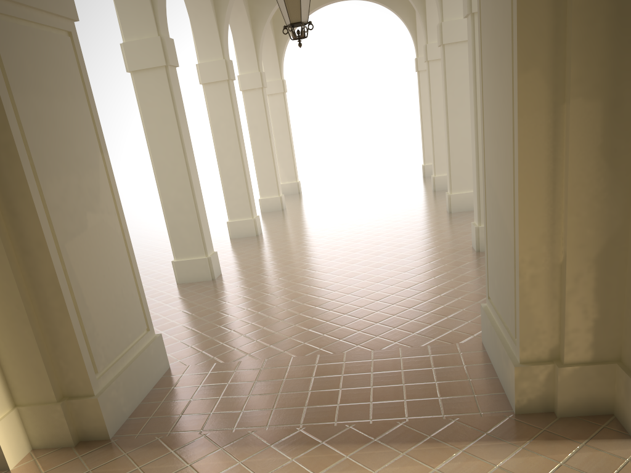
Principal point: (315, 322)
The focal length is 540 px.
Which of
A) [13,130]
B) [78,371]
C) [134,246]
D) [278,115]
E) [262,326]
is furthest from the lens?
[278,115]

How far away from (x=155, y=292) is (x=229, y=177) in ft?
14.9

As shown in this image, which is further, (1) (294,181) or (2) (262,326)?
(1) (294,181)

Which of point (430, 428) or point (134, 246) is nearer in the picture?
point (430, 428)

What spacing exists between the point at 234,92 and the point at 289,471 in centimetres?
1076

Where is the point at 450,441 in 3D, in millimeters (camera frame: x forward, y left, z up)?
(4107, -1025, -904)

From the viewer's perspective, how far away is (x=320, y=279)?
881 cm

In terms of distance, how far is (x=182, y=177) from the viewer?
9193mm

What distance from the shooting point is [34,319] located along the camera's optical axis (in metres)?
4.52

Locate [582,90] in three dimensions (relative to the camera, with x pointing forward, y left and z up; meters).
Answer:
(3.41, -1.69, 1.47)

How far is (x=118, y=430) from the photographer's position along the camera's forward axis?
4.99 meters

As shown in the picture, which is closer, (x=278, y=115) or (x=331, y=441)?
(x=331, y=441)

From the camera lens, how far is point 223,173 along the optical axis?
12900 millimetres

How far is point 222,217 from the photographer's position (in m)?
17.2

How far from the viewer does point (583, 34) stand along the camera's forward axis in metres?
3.30

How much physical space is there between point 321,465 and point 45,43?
414 centimetres

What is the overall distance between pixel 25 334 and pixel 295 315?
3.57m

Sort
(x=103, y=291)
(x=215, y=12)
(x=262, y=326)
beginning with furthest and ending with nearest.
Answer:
(x=215, y=12)
(x=262, y=326)
(x=103, y=291)

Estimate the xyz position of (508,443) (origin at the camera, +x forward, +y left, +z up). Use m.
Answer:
(3.98, -1.42, -0.89)

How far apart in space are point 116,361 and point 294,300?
3.28 meters

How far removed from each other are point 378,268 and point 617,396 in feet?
17.3

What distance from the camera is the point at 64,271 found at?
453 centimetres

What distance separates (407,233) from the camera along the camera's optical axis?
1118 cm
